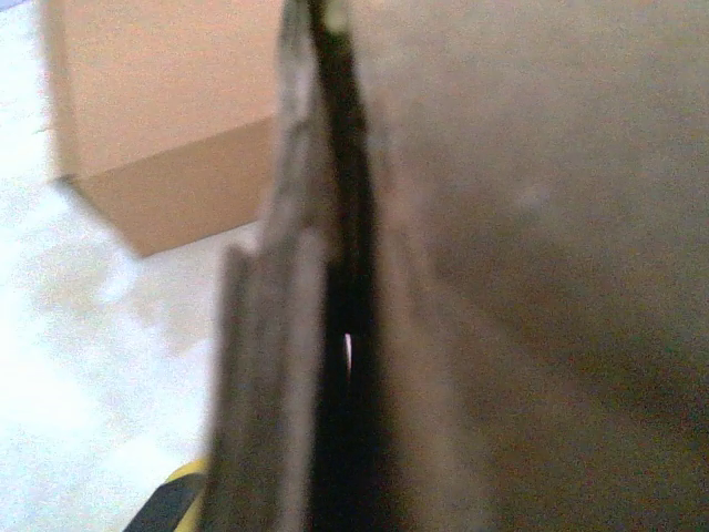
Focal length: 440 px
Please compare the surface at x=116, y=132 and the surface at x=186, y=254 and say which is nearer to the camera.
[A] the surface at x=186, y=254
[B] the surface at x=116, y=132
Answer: [B]
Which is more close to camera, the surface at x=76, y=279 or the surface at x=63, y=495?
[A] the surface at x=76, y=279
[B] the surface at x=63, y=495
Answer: [B]
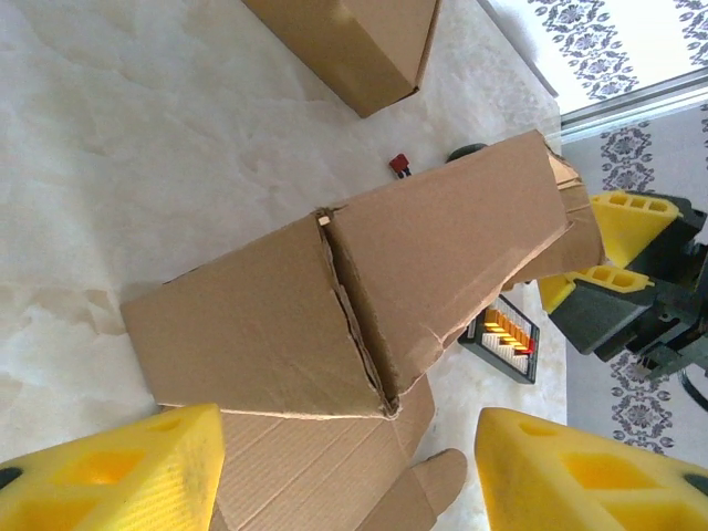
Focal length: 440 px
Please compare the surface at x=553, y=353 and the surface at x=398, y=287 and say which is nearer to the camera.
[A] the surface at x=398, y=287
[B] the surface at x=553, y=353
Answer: [A]
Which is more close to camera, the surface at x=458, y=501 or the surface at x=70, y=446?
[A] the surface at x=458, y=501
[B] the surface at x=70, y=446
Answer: [B]
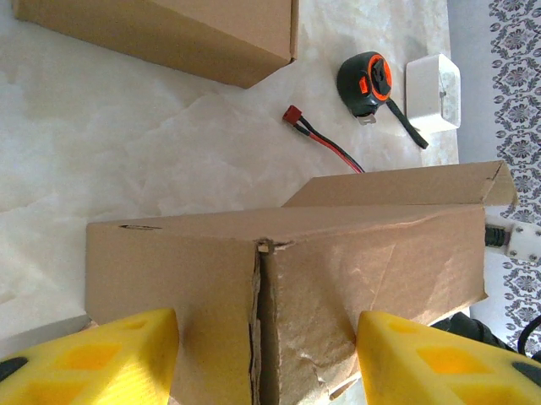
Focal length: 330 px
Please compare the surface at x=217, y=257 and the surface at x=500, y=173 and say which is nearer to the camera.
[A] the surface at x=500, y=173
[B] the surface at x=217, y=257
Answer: [B]
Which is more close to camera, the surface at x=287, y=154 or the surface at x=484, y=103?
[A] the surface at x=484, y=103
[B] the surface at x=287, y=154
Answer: [B]
